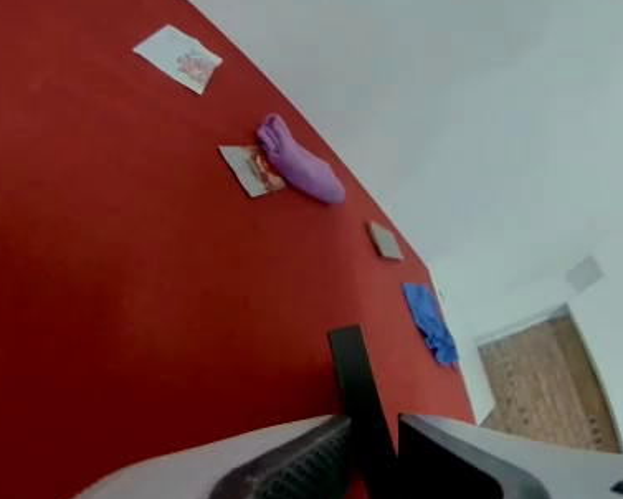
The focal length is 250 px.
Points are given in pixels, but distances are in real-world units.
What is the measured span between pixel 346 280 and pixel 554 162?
2.488 feet

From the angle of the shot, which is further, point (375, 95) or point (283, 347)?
point (375, 95)

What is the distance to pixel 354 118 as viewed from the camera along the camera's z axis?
0.501 meters

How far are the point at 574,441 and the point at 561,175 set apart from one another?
1.590 metres

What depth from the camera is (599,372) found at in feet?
2.322

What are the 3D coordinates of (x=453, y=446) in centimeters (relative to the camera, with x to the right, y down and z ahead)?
(4.4, 6.4, 5.6)

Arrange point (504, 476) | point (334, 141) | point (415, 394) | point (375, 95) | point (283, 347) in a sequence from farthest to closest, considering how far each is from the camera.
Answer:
point (334, 141), point (375, 95), point (415, 394), point (283, 347), point (504, 476)

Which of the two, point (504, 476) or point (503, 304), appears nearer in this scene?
point (504, 476)

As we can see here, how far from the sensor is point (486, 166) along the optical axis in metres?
0.566

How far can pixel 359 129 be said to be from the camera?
0.520 m

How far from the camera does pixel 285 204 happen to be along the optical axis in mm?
298

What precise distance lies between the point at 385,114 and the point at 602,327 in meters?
1.665

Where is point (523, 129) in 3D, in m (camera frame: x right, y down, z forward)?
(0.503, -0.333, 0.472)

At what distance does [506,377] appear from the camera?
3.876ft

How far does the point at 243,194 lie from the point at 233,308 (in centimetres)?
11.8

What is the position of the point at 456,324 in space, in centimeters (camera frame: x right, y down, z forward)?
(64.1, 32.5, 94.5)

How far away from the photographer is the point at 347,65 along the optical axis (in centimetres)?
42.3

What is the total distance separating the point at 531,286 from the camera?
1.130 meters

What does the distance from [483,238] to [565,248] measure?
1.998 feet

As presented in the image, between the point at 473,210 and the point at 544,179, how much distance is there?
0.262m

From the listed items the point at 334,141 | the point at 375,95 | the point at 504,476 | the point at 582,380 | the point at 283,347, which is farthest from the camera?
the point at 582,380

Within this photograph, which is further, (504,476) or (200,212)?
(200,212)

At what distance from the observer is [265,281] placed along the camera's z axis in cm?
21.5
